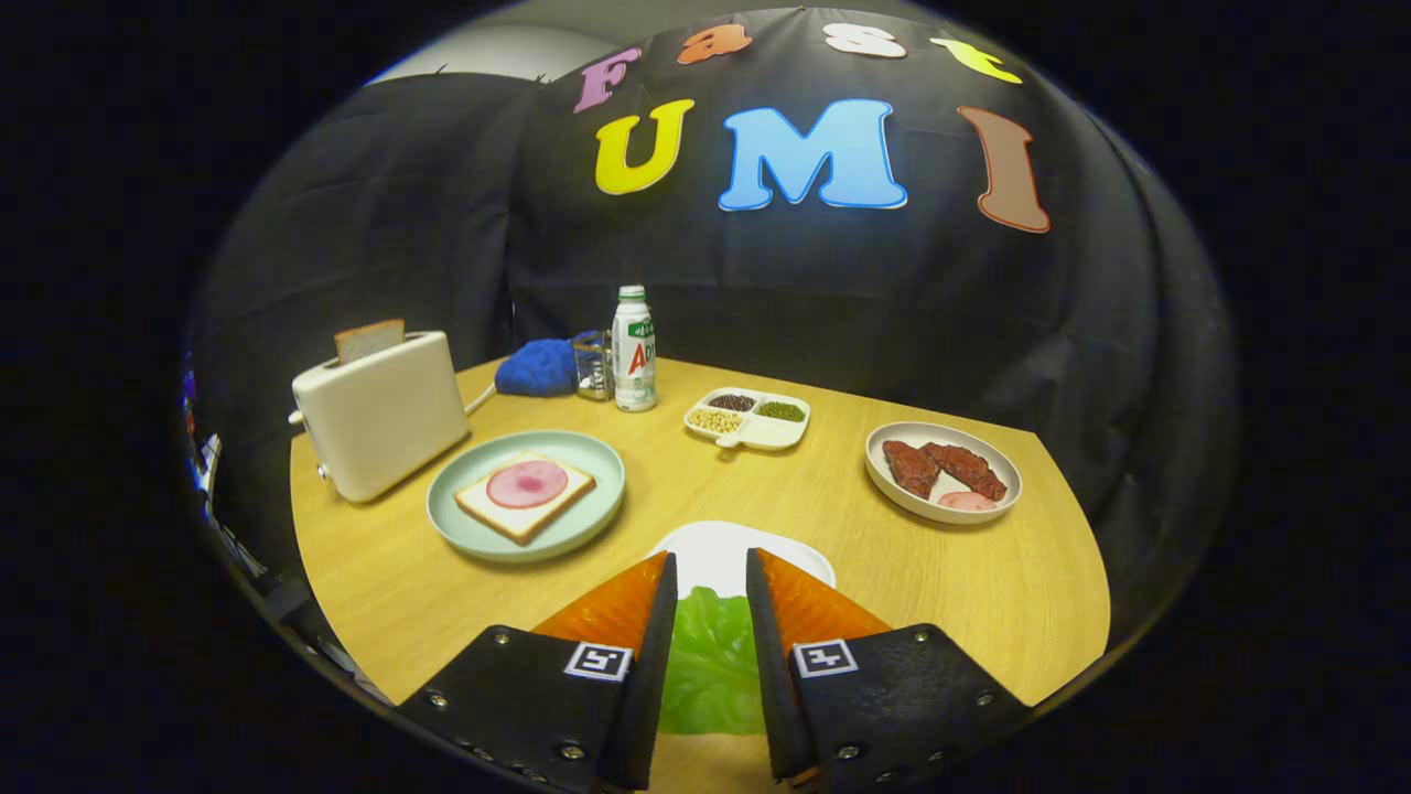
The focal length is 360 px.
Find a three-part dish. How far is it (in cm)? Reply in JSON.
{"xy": [750, 420], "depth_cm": 48.1}
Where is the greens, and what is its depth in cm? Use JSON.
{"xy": [711, 662], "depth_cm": 16.5}
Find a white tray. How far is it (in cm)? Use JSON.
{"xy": [717, 551], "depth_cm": 27.0}
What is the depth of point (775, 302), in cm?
63.7
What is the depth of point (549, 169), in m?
0.771
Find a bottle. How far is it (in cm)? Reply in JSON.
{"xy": [634, 350], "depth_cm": 49.3}
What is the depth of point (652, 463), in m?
0.406
